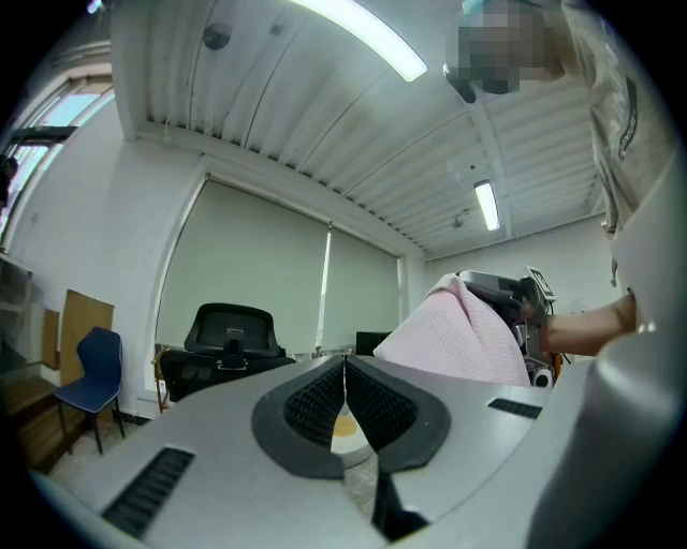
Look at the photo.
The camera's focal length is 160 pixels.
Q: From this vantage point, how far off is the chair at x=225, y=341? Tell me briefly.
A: Depth: 0.44 metres.
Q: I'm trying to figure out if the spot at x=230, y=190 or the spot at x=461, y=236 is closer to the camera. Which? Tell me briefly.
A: The spot at x=230, y=190 is in front.
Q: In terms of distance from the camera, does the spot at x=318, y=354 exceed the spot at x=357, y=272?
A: Nope
